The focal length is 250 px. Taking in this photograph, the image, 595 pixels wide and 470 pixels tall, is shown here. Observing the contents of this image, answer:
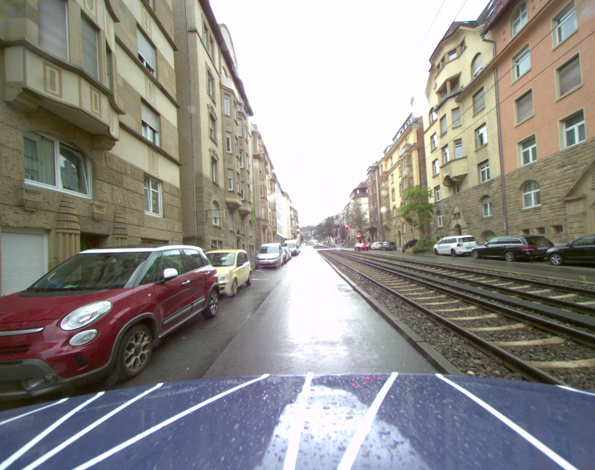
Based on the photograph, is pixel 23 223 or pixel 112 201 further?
pixel 112 201

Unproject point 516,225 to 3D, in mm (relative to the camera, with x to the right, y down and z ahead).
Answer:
(17196, -716, 18731)

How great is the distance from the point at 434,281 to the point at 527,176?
15.6 metres

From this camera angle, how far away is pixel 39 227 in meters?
6.72

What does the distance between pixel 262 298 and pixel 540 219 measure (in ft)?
66.6

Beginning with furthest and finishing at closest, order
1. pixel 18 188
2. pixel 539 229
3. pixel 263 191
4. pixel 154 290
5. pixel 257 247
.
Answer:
1. pixel 263 191
2. pixel 257 247
3. pixel 539 229
4. pixel 18 188
5. pixel 154 290

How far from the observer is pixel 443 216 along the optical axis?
30.2 metres

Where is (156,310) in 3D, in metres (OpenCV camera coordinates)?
(-2.01, 1.08, 3.65)

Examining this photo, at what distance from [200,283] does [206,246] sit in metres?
12.3

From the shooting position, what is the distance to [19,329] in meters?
2.61

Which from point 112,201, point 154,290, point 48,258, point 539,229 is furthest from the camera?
point 539,229

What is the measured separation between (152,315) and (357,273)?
11878 millimetres

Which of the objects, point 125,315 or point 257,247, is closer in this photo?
point 125,315

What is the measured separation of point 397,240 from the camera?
4591cm

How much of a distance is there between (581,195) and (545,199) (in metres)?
2.32

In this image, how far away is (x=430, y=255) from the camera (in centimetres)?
2310

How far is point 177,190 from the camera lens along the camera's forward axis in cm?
1372

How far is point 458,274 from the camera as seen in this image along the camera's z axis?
36.3ft

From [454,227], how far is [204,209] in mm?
25521

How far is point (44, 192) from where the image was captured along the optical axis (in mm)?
7121

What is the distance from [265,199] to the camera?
37909mm

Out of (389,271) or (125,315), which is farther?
(389,271)

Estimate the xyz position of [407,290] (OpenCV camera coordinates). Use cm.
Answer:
(390, 197, 855)
